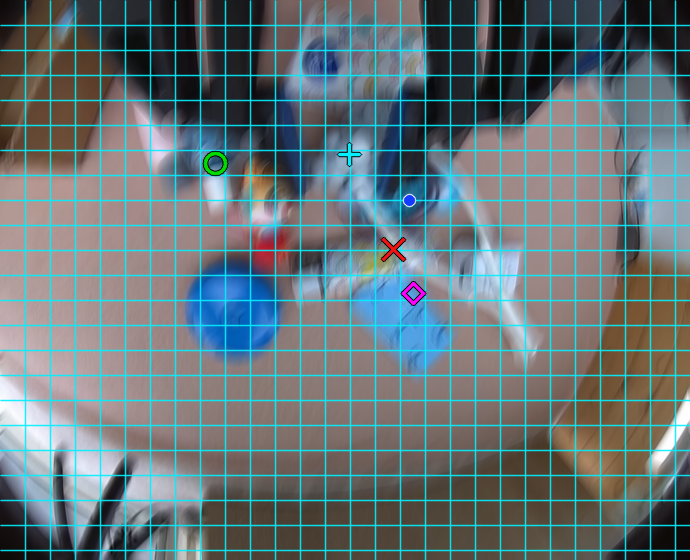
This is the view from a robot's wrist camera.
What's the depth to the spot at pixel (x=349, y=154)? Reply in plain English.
Estimated at 97 millimetres.
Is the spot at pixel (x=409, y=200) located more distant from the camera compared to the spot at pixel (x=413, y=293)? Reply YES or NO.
NO
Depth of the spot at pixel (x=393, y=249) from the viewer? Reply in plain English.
139 millimetres from the camera.
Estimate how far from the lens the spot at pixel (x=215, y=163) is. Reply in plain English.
The spot at pixel (x=215, y=163) sits about 108 millimetres away.
